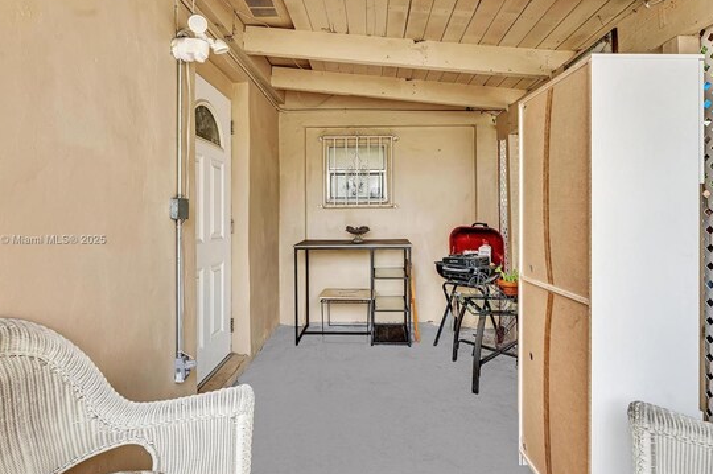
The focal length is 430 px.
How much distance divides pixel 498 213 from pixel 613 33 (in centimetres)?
245

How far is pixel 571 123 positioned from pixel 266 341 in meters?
3.46

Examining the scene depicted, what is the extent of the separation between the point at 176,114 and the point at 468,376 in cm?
269

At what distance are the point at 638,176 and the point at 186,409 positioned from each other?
1.63 metres

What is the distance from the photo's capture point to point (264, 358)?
3.77 meters

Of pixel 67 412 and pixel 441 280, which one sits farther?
pixel 441 280

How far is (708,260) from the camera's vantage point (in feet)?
5.31

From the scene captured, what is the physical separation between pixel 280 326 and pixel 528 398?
10.9 ft

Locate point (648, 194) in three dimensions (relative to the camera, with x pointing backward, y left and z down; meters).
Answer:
(-1.46, -0.99, -0.14)

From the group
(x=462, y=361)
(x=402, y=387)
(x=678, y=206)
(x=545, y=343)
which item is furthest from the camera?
(x=462, y=361)

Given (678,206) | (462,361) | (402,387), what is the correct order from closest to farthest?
(678,206) < (402,387) < (462,361)

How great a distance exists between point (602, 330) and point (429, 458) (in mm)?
1166

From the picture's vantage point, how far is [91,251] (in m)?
1.55

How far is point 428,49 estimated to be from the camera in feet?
10.6

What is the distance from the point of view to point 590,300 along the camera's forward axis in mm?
1454

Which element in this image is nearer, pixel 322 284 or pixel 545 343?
pixel 545 343

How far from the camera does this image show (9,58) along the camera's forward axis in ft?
3.98

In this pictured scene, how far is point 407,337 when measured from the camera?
4243 mm

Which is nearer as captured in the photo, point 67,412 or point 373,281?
point 67,412

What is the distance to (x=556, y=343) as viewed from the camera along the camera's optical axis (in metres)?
1.72

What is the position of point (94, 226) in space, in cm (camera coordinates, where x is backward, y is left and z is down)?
(-156, 95, -4)

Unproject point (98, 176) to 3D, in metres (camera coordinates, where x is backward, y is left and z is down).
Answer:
(-1.59, 0.95, -0.22)

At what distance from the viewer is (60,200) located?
140cm
